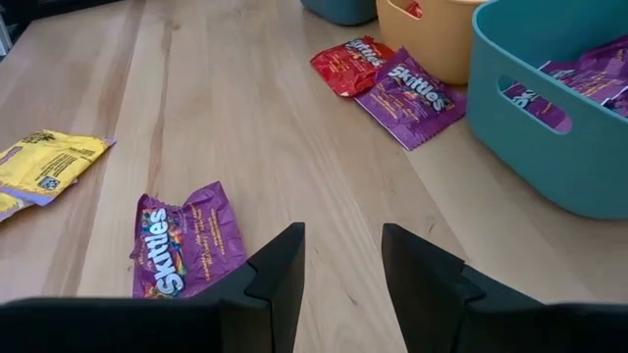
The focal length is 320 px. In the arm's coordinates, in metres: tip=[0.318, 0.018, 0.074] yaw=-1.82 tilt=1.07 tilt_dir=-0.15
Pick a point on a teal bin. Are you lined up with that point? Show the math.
Teal bin: at (533, 32)
Going straight down, the gripper lands at: (362, 310)
Offset right in the image ≈ 0.144 m
Offset up in the image ≈ 0.177 m
Image right, in the arm's axes = (cos(yaw), sin(yaw)) = (cos(-1.82), sin(-1.82)) = (-0.247, -0.969)
Image up, in the arm's axes = (-sin(yaw), cos(yaw)) = (0.969, -0.247)
Move = offset right × image right + offset up × image up = 0.144 × (-0.247, -0.969) + 0.177 × (0.969, -0.247) = (0.136, -0.183) m
Target = tip + move = (0.318, 0.018) + (0.136, -0.183) = (0.454, -0.165) m
Length of the move = √(0.136² + (-0.183)²) = 0.228 m
Lined up (within 0.02 m)? 0.228 ≥ 0.02, so no
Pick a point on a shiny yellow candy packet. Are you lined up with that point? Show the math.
Shiny yellow candy packet: at (49, 158)
Going straight down, the gripper lands at: (362, 310)
Offset right in the image ≈ -0.239 m
Offset up in the image ≈ 0.122 m
Image right, in the arm's axes = (cos(yaw), sin(yaw)) = (cos(-1.82), sin(-1.82)) = (-0.247, -0.969)
Image up, in the arm's axes = (-sin(yaw), cos(yaw)) = (0.969, -0.247)
Move = offset right × image right + offset up × image up = -0.239 × (-0.247, -0.969) + 0.122 × (0.969, -0.247) = (0.177, 0.201) m
Target = tip + move = (0.318, 0.018) + (0.177, 0.201) = (0.495, 0.219) m
Length of the move = √(0.177² + 0.201²) = 0.268 m
Lined up (within 0.02 m)? 0.268 ≥ 0.02, so no
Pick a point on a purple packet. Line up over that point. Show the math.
Purple packet: at (188, 251)
Going straight down, the gripper lands at: (362, 310)
Offset right in the image ≈ -0.099 m
Offset up in the image ≈ 0.034 m
Image right, in the arm's axes = (cos(yaw), sin(yaw)) = (cos(-1.82), sin(-1.82)) = (-0.247, -0.969)
Image up, in the arm's axes = (-sin(yaw), cos(yaw)) = (0.969, -0.247)
Move = offset right × image right + offset up × image up = -0.099 × (-0.247, -0.969) + 0.034 × (0.969, -0.247) = (0.057, 0.088) m
Target = tip + move = (0.318, 0.018) + (0.057, 0.088) = (0.375, 0.106) m
Length of the move = √(0.057² + 0.088²) = 0.105 m
Lined up before moving (within 0.02 m)? 0.105 ≥ 0.02, so no
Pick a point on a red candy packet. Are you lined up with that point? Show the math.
Red candy packet: at (347, 64)
Going straight down, the gripper lands at: (362, 310)
Offset right in the image ≈ 0.007 m, after correcting for the viewing angle (in raw pixels, the point is left of the landing spot)
Offset up in the image ≈ 0.220 m
Image right, in the arm's axes = (cos(yaw), sin(yaw)) = (cos(-1.82), sin(-1.82)) = (-0.247, -0.969)
Image up, in the arm's axes = (-sin(yaw), cos(yaw)) = (0.969, -0.247)
Move = offset right × image right + offset up × image up = 0.007 × (-0.247, -0.969) + 0.220 × (0.969, -0.247) = (0.211, -0.061) m
Target = tip + move = (0.318, 0.018) + (0.211, -0.061) = (0.529, -0.043) m
Length of the move = √(0.211² + (-0.061)²) = 0.220 m
Lined up (within 0.02 m)? 0.220 ≥ 0.02, so no
